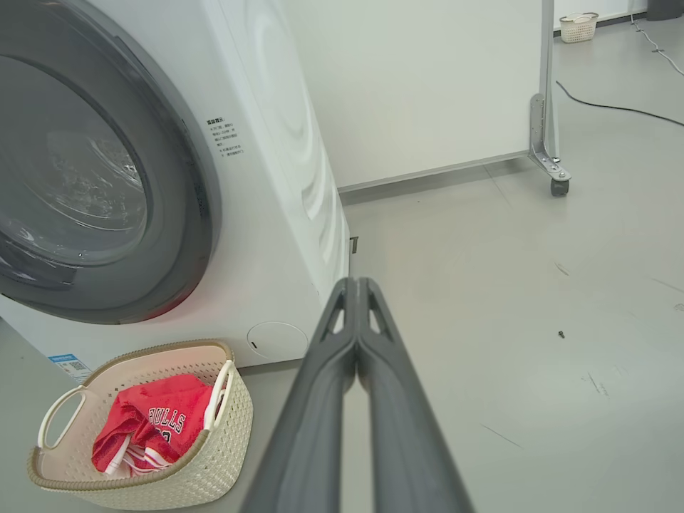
Operator: Which of the basket near (x=184, y=470) and point (x=443, y=408) is at the front, depth-wise? Tell me briefly.
Robot: The basket near (x=184, y=470).
Operator: what's the real distance the basket near (x=184, y=470) to point (x=131, y=491)
Tell me briefly.
Robot: Around 8.6 cm.
Operator: Which one is deeper in the image, point (x=596, y=237) or point (x=355, y=49)? Tell me briefly.
Robot: That's point (x=355, y=49).
Operator: How far into the scene is point (x=276, y=61), counting from the camera? Tell me briefly.
Robot: That's 58.5 cm.
Operator: Estimate the distance from the camera to point (x=63, y=439). Tell me briefly.
Robot: Estimated at 49.7 cm.
